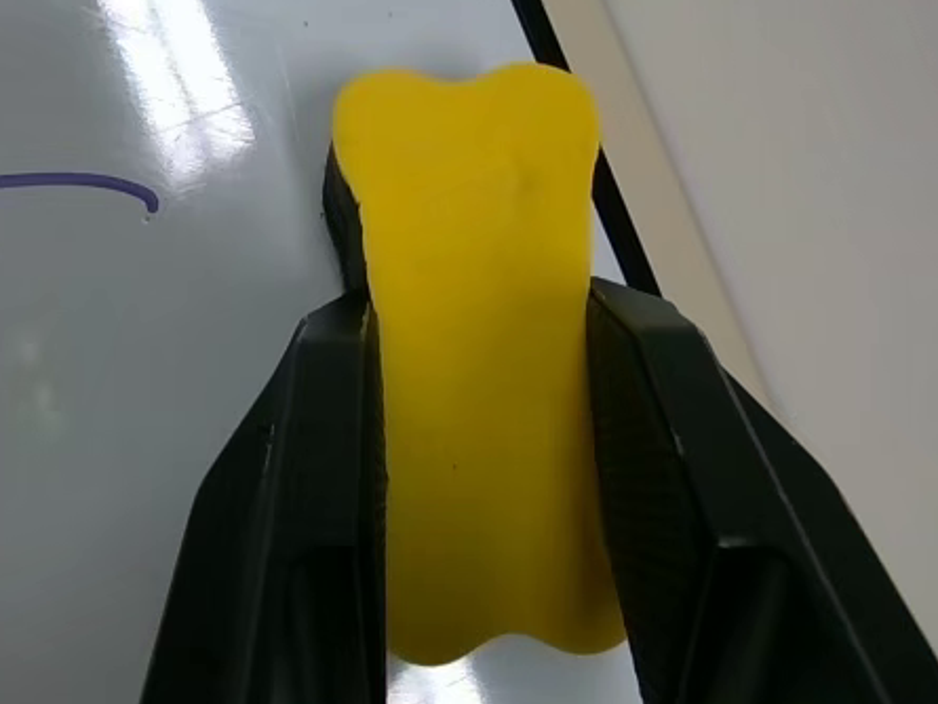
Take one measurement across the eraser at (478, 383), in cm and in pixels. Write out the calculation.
Physical size ≈ 6.2 cm
Endpoints: (462, 81), (492, 639)
Apparent size = √((492 - 462)² + (639 - 81)²) = 559 px
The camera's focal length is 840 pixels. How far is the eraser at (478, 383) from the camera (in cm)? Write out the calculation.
Distance from the camera = focal length × physical size / apparent size = 840 × 6.2 / 559 = 9.3 cm
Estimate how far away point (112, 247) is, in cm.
11.0
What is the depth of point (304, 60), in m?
0.12
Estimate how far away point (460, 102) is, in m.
0.10
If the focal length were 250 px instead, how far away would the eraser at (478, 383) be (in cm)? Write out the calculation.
Distance from the camera = focal length × physical size / apparent size = 250 × 6.2 / 559 = 2.8 cm
